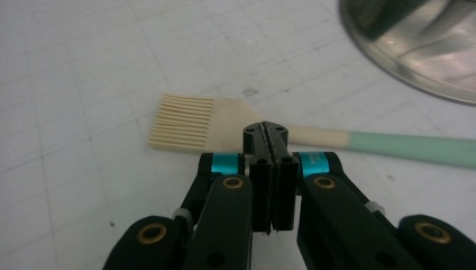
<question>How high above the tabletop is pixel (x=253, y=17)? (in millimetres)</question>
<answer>Relative to the tabletop, the height of pixel (x=253, y=17) is 0mm.</answer>
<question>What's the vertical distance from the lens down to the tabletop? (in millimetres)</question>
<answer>The lens's height over the tabletop is 113mm.</answer>
